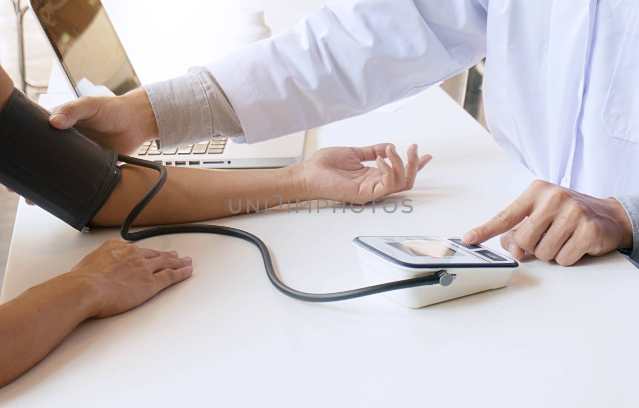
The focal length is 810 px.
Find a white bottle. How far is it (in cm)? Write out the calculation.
Position in the image: (251, 27)
Opposite edges: (242, 47), (258, 9)
Size in the image = √((258 − 242)² + (47 − 9)²) = 41 px
Physical size ≈ 6.9 cm
Depth = focal length × physical size ÷ size in the image = 810 × 6.9 ÷ 41 = 136.3 cm
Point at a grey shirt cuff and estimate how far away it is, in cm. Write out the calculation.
Position in the image: (192, 110)
Opposite edges: (149, 97), (241, 125)
Size in the image = √((241 − 149)² + (125 − 97)²) = 96 px
Physical size ≈ 11.9 cm
Depth = focal length × physical size ÷ size in the image = 810 × 11.9 ÷ 96 = 100.4 cm
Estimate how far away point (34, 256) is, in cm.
88.5
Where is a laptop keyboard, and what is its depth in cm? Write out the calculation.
Position in the image: (183, 150)
Opposite edges: (138, 155), (225, 146)
Size in the image = √((225 − 138)² + (155 − 146)²) = 87 px
Physical size ≈ 12.1 cm
Depth = focal length × physical size ÷ size in the image = 810 × 12.1 ÷ 87 = 112.7 cm
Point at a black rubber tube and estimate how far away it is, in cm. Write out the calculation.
Position in the image: (251, 239)
Opposite edges: (135, 206), (437, 283)
Size in the image = √((437 − 135)² + (283 − 206)²) = 312 px
Physical size ≈ 34.1 cm
Depth = focal length × physical size ÷ size in the image = 810 × 34.1 ÷ 312 = 88.5 cm
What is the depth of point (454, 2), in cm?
107.7
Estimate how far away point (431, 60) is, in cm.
109.9
